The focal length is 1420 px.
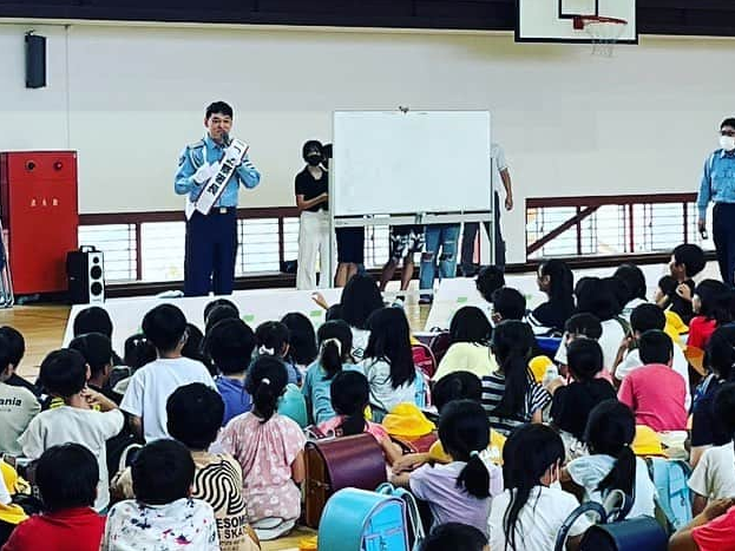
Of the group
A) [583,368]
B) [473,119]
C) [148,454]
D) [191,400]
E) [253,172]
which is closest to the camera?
[148,454]

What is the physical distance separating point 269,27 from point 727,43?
556 cm

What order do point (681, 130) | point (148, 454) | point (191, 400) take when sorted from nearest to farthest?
1. point (148, 454)
2. point (191, 400)
3. point (681, 130)

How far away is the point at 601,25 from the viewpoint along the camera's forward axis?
1369cm

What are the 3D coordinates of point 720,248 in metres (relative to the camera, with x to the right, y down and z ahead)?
(2.80, -0.22, 11.27)

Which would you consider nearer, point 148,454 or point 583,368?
point 148,454

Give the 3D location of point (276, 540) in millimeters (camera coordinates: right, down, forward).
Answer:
(-316, 923, 4920)

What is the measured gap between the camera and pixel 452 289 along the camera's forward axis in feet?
31.0

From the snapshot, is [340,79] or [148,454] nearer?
[148,454]

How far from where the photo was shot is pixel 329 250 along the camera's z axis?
37.1ft

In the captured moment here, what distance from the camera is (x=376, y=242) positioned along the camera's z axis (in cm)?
1384

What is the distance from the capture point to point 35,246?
11.6m

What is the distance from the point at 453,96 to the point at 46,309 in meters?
4.62

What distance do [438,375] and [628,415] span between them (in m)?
2.02

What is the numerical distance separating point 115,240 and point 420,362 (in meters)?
6.10

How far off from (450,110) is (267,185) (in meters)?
1.81

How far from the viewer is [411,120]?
38.1 feet

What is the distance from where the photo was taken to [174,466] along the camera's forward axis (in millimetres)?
3477

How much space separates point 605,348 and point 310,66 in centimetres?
706

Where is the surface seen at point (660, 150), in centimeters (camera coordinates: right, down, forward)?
(311, -133, 1508)

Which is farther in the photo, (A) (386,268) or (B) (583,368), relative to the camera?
(A) (386,268)

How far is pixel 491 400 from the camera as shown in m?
5.58

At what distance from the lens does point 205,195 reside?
32.1ft
